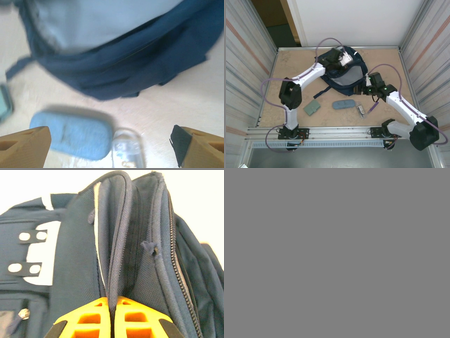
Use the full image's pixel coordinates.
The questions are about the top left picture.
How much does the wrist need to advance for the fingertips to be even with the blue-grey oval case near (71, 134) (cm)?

8.4 cm

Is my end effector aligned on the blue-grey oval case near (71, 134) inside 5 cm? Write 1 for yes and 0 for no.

0

